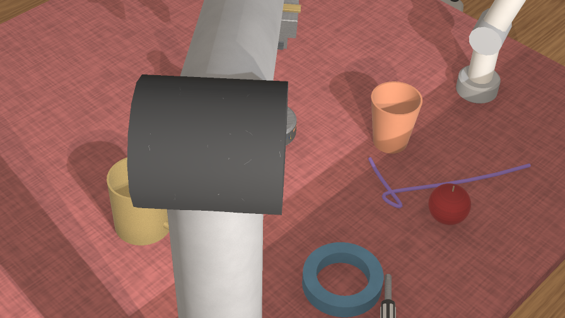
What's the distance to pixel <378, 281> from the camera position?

1.24 m.

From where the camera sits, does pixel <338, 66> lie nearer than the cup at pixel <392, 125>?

No.

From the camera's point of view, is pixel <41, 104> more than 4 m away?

No.

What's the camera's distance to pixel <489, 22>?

1.44 m.

